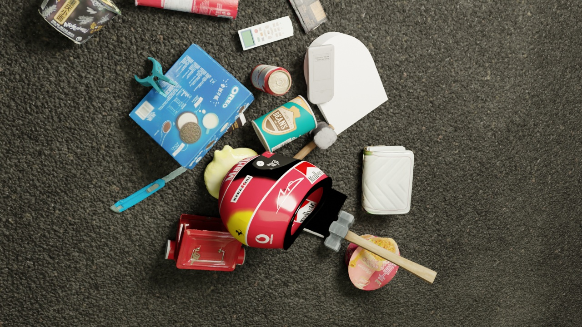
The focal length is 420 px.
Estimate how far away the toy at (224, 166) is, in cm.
111.8
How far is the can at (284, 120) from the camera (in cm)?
110.6
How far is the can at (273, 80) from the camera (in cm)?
102.8
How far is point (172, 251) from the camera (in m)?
1.136
